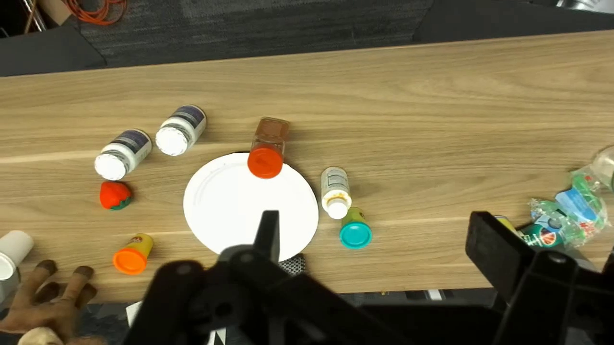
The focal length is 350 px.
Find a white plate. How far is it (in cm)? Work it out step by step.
Position in the image: (229, 197)
Opposite edges: (183, 198), (318, 212)
Span in pixels = √((318 − 183)² + (212 − 198)²) = 136 px
Physical span ≈ 21.6 cm
Distance from the camera = focal length × physical span ÷ span in pixels = 350 × 21.6 ÷ 136 = 55.6 cm
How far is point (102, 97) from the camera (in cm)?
50.2
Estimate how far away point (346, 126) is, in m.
0.516
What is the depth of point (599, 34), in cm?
44.8
